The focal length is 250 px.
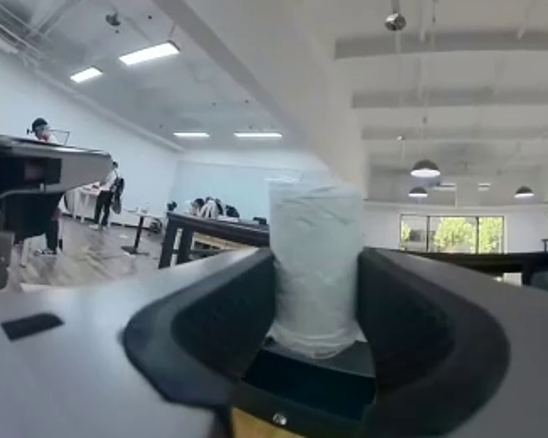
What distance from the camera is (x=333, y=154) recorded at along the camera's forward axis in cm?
387.3

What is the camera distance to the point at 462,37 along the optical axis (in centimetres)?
207.6

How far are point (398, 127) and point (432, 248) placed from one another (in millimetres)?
2682

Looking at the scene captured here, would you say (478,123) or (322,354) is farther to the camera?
(478,123)

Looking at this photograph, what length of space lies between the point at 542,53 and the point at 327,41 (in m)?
3.015

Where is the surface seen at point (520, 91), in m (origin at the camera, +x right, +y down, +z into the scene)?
(3.919, -1.701, 2.574)

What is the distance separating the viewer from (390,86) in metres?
3.386

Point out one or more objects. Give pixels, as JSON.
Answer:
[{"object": "small latch", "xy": [280, 420]}]

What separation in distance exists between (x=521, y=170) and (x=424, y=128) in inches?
111.58

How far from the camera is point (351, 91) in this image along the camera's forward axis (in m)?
3.789

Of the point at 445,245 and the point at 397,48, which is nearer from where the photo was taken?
the point at 397,48

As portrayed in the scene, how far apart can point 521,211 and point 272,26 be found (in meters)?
6.131

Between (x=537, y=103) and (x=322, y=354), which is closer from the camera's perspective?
(x=322, y=354)

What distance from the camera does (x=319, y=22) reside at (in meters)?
2.473

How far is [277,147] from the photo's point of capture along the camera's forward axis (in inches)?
221.74

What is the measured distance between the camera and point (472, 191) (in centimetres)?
463.9

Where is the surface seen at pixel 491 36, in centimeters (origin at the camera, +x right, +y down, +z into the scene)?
(272.2, -206.7, 189.2)

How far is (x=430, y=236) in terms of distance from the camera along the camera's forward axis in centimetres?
495.3
